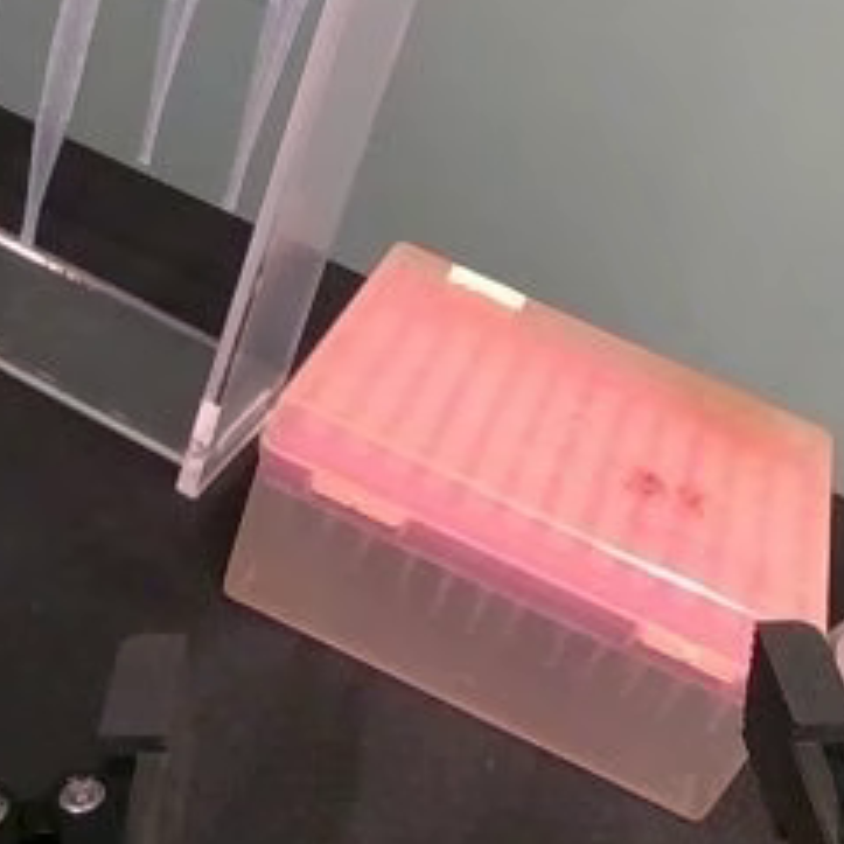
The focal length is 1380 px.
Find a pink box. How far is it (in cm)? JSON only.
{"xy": [520, 513], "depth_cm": 26.7}
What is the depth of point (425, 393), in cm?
29.2
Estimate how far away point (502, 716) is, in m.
0.29
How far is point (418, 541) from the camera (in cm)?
27.4
